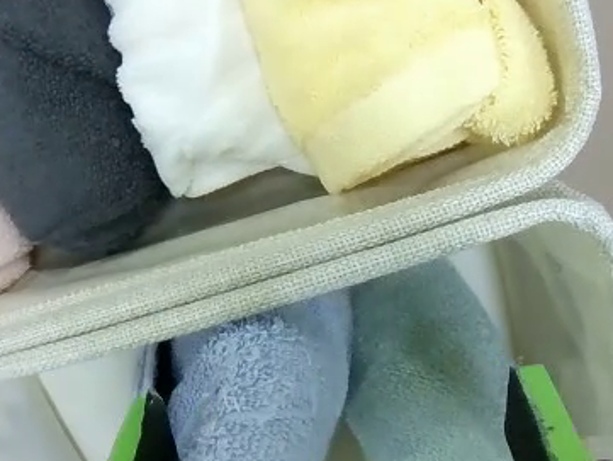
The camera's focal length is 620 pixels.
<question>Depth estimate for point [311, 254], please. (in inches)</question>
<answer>6.5in</answer>
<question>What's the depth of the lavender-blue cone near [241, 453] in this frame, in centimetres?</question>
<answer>12.7cm</answer>
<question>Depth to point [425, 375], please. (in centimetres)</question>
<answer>24.4cm</answer>
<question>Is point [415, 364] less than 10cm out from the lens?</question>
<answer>no</answer>
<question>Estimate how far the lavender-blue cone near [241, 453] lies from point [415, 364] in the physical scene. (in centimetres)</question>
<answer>13.3cm</answer>
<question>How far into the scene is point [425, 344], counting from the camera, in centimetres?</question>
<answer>25.1cm</answer>
